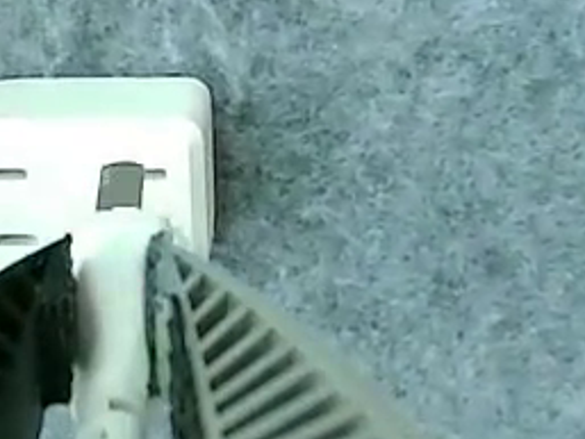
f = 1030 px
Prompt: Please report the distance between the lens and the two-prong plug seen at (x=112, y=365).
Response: 13.0 centimetres.

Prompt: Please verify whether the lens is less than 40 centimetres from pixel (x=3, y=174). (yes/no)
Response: Yes.

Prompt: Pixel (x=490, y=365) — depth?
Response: 20.3 centimetres.

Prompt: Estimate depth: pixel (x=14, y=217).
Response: 16.1 centimetres.

